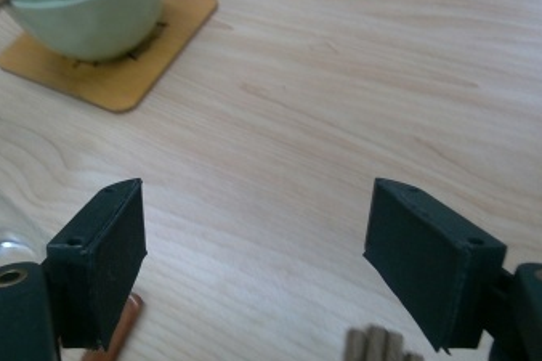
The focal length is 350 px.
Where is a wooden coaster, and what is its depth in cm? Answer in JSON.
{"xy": [113, 84], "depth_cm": 25.2}
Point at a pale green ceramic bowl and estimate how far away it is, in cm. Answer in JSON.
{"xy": [93, 24], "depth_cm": 21.3}
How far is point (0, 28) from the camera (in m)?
0.307
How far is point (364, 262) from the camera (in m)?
0.175
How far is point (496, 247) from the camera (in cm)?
6.6
